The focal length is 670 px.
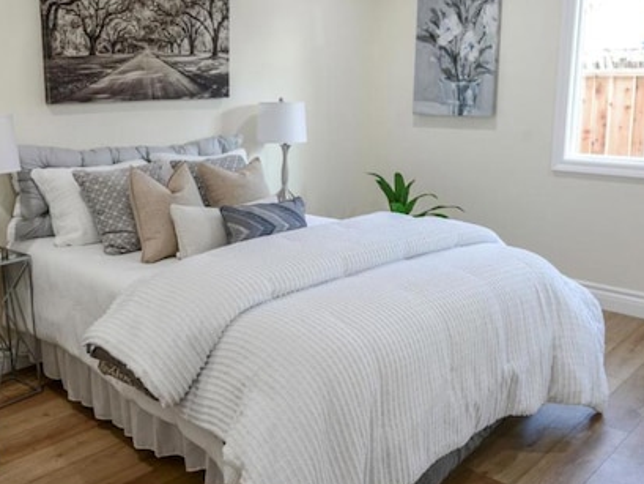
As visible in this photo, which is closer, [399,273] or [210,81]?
[399,273]

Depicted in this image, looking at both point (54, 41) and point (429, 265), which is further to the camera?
point (54, 41)

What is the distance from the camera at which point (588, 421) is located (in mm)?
3052

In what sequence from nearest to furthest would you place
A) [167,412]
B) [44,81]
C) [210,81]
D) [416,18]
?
[167,412] < [44,81] < [210,81] < [416,18]

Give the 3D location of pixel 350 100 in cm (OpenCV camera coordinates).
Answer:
(22, -111, 523)

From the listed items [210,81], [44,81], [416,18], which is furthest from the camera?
[416,18]

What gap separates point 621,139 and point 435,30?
1467mm

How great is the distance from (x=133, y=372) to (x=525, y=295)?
151 cm

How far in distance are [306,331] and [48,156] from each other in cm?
190

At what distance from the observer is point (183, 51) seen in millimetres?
3890

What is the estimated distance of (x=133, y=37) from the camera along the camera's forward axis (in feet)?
11.8

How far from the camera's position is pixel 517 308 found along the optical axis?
2.64m

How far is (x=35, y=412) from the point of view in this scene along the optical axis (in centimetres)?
299

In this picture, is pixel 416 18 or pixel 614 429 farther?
pixel 416 18

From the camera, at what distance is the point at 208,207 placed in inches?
128

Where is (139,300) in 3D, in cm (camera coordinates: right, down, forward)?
(-65, 21, 234)

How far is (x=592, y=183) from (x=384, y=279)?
2.48m

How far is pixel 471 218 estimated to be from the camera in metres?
5.01

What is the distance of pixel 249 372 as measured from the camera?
2.05 metres

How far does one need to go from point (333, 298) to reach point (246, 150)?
2.38 meters

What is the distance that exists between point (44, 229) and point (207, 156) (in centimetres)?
103

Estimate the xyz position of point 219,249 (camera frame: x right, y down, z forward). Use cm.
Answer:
(-40, 3, 259)

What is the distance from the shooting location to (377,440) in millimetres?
2107
